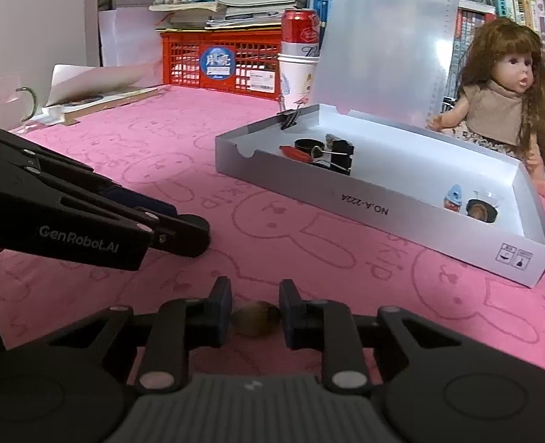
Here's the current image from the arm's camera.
what is distance of pixel (301, 95) to the camera
Answer in mm.
Answer:
536
please estimate depth for pixel (1, 30)
Answer in mm.
Answer:
378
Can you tell me which is farther away, pixel (440, 109) or pixel (343, 73)?
Answer:
pixel (343, 73)
how much further back is pixel (318, 287) compared to pixel (297, 337)
Answer in mm.
Answer:
91
